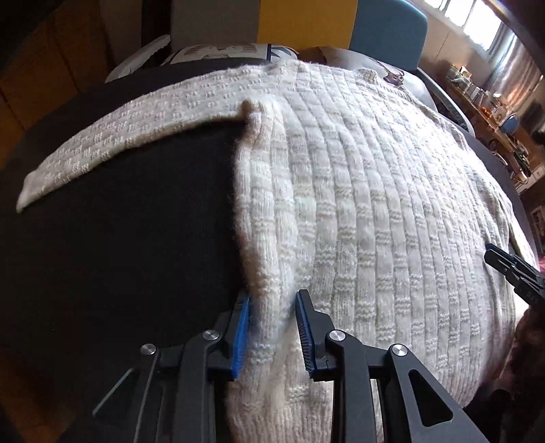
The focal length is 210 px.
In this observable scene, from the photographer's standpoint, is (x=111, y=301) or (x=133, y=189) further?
(x=133, y=189)

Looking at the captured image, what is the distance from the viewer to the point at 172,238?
0.429 feet

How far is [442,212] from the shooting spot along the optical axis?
156 mm

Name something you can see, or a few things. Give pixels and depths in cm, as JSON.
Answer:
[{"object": "table", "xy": [119, 245], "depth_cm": 12.5}]

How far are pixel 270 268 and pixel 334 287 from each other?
41 mm

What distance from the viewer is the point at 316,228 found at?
0.129m

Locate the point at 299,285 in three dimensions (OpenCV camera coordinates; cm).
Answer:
(1.6, 2.7, 11.5)

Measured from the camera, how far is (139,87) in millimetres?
234

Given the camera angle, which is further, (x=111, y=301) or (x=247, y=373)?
(x=111, y=301)

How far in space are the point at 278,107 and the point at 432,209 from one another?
17.6 cm

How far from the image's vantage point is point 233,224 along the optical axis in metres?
0.137

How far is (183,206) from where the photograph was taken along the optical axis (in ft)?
0.460

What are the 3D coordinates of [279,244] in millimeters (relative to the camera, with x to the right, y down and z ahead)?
(4, 4, 115)

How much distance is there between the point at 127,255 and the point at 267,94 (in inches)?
8.02

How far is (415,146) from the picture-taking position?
195 mm

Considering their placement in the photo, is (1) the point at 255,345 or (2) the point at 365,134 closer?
(1) the point at 255,345

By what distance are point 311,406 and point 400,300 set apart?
8.7 cm

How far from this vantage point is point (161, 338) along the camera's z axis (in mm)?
106
